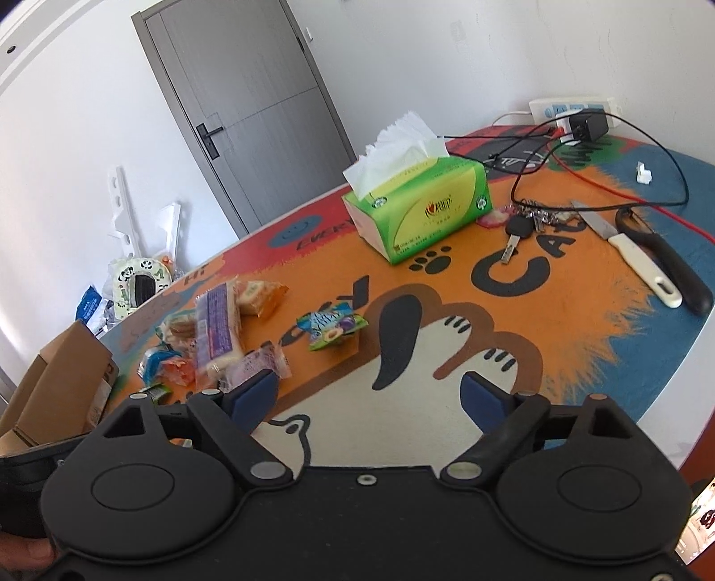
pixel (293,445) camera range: 20 centimetres
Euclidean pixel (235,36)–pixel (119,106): 77 centimetres
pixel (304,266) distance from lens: 40 centimetres
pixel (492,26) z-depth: 50 centimetres
